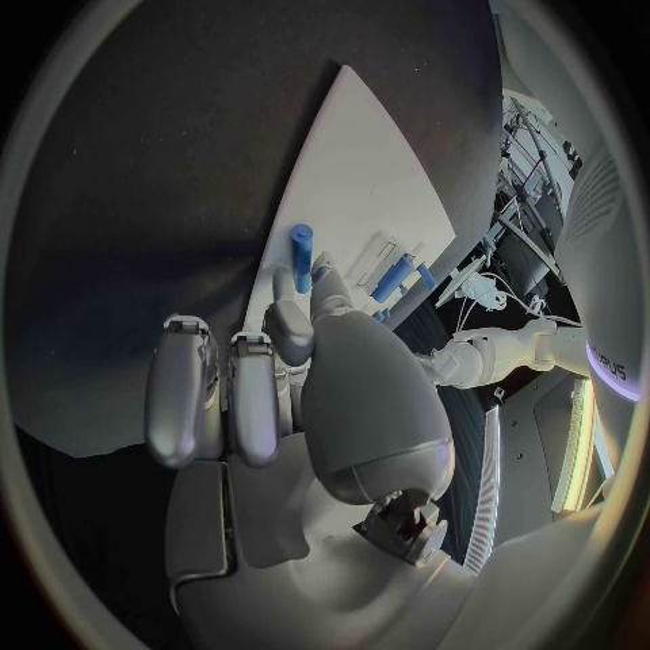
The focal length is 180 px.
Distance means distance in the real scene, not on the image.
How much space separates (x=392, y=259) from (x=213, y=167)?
0.586 ft

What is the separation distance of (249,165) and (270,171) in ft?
0.04

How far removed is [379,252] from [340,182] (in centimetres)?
8.4

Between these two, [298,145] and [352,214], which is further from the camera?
[352,214]

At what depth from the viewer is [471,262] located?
1.31 metres

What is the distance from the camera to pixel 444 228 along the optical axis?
0.800ft

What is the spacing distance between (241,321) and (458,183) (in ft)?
0.98

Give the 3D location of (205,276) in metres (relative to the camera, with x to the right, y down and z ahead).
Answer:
(-0.076, -0.025, 0.106)

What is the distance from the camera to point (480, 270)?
1.24 meters

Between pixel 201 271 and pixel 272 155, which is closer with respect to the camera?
pixel 272 155

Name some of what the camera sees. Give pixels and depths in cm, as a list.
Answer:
- small blue peg (299, 249): 11.1 cm

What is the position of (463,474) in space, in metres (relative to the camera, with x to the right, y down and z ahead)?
(1.384, 1.158, 1.189)

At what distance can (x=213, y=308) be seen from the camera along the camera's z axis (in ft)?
0.42

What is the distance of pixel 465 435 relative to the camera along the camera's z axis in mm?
1458

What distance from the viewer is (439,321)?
2.15m

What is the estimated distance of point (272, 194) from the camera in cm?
9.2

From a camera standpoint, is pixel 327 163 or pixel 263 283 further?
pixel 263 283

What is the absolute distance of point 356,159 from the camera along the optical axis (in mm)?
95
